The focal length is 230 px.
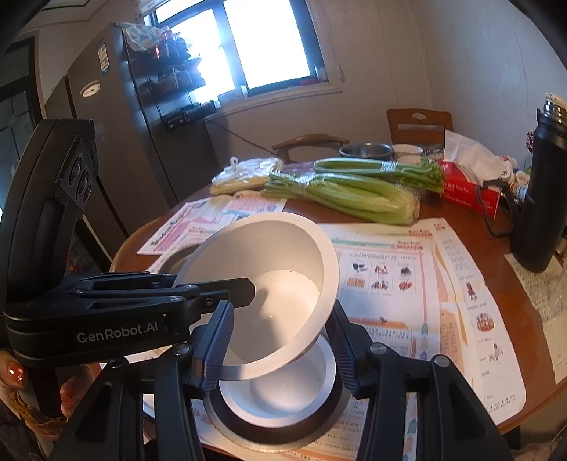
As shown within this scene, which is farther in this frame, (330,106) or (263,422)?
(330,106)

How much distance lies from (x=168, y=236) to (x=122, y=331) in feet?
1.85

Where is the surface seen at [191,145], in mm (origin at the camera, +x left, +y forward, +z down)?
(548, 1208, -517)

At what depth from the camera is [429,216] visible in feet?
1.29

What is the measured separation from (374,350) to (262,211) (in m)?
0.50

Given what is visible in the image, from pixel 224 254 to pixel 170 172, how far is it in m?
1.07

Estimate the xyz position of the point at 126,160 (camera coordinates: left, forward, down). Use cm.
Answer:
(78.2, 89.2, -36.9)

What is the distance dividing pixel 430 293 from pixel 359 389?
0.861ft

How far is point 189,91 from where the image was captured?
41.61 inches

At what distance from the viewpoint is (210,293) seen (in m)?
0.12

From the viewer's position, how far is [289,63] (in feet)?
3.98

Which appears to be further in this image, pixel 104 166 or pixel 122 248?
pixel 104 166

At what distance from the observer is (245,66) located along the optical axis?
4.095 feet

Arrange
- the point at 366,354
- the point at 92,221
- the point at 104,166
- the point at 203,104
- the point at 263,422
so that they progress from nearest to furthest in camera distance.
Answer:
the point at 366,354
the point at 263,422
the point at 104,166
the point at 203,104
the point at 92,221

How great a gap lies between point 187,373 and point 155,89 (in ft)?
4.18

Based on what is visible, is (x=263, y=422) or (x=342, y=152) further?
(x=342, y=152)

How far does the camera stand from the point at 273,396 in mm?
192

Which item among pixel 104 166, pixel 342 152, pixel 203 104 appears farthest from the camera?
pixel 203 104

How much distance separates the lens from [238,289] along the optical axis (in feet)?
0.46

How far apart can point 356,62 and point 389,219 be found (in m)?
1.24

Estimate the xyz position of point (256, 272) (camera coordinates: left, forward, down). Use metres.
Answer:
(0.021, 0.170, 0.032)

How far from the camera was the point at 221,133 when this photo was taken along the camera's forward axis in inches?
56.28

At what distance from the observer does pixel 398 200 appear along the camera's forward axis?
0.37 meters
